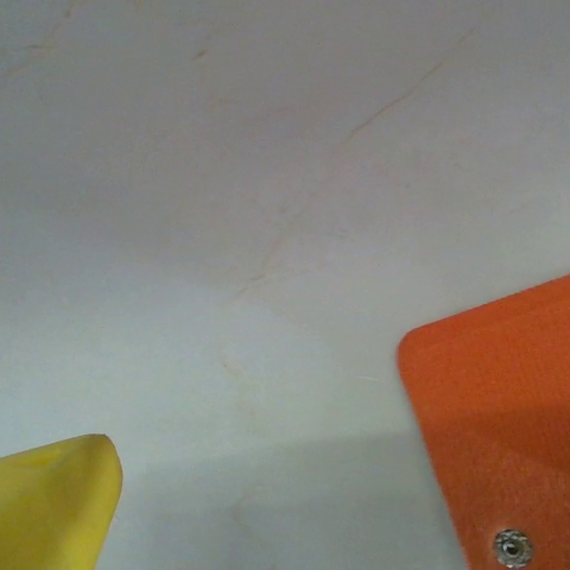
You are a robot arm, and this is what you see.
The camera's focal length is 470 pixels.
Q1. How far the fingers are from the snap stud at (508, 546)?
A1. around 1.7 in

